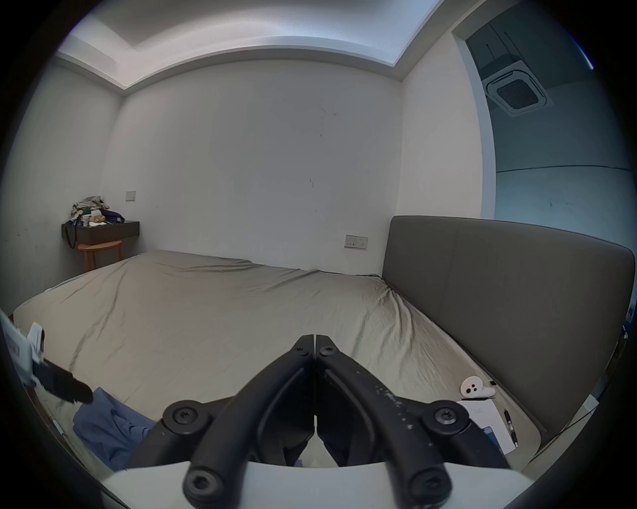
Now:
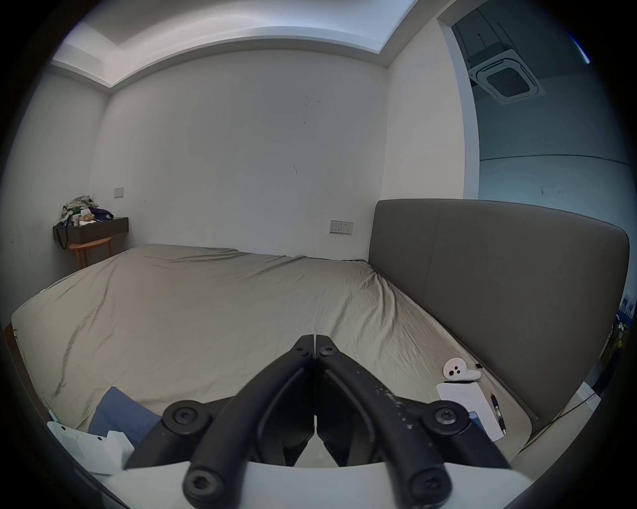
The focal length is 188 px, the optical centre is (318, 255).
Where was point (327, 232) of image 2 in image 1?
[342, 246]
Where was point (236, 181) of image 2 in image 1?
[251, 191]
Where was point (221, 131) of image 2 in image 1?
[238, 140]
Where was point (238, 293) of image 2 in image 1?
[255, 308]
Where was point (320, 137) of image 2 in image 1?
[337, 150]
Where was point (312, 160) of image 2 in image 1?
[329, 174]
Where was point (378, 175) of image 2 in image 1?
[393, 190]
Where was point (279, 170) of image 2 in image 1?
[296, 183]
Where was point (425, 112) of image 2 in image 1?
[443, 128]
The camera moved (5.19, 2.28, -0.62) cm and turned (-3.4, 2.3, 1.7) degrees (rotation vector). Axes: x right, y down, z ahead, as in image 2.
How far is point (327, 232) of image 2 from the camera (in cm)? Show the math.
In image 1: (342, 246)
Lens distortion: small
With the camera's turn undone = (342, 246) rotated by (3.4, -2.3, -1.7) degrees = (334, 234)
Shift in x = 334 − 327 = 7 px, too small to triangulate
Estimated depth ≈ 143.1 cm
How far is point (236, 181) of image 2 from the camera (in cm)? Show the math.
In image 1: (251, 191)
Lens distortion: too large to triangulate
Estimated depth ≈ 125.8 cm
